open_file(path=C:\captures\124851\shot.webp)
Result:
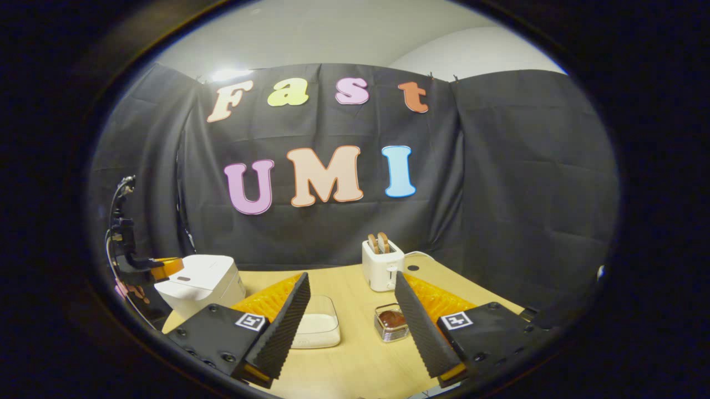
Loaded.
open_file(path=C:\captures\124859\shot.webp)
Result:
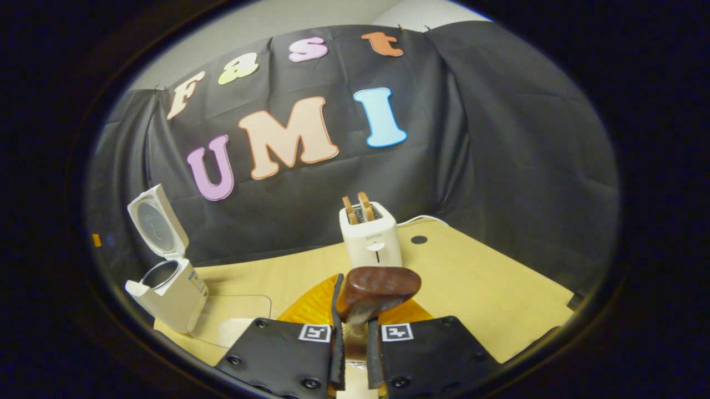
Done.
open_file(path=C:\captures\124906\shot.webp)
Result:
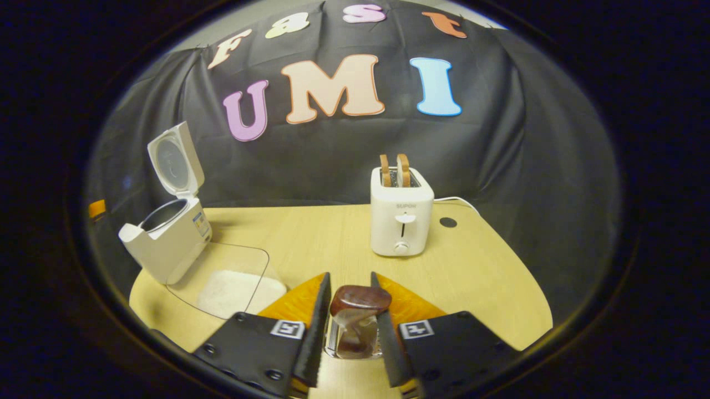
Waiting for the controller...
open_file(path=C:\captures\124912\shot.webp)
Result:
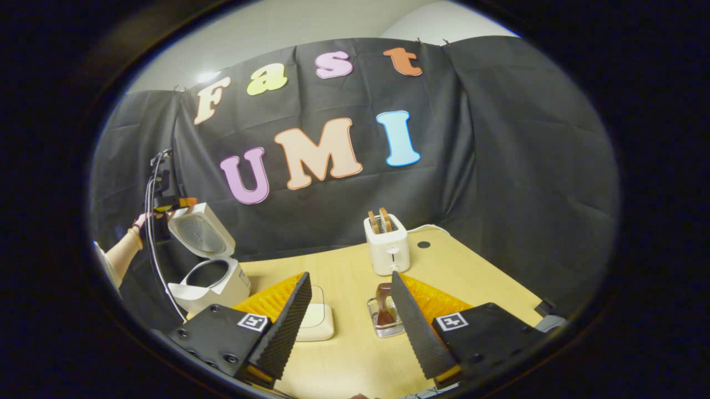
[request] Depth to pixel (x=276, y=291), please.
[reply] 10.3 centimetres
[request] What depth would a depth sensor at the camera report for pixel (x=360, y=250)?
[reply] 76.5 centimetres
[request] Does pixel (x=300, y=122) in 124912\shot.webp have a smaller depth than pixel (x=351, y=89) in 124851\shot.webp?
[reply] yep
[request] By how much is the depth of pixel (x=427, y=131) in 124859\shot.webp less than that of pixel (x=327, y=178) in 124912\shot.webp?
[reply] 15.6 centimetres
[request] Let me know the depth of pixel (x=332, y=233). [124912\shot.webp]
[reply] 89.5 centimetres
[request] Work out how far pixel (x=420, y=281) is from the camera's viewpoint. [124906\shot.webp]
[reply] 29.9 centimetres
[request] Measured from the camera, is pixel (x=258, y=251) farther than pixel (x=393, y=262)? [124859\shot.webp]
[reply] yep
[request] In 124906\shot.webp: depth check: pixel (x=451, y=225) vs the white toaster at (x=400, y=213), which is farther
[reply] pixel (x=451, y=225)
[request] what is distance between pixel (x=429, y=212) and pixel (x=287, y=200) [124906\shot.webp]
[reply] 60.8 centimetres
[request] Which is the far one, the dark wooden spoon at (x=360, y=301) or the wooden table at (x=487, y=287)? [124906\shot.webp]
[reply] the wooden table
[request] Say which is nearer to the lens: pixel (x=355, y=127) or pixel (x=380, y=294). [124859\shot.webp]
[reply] pixel (x=380, y=294)
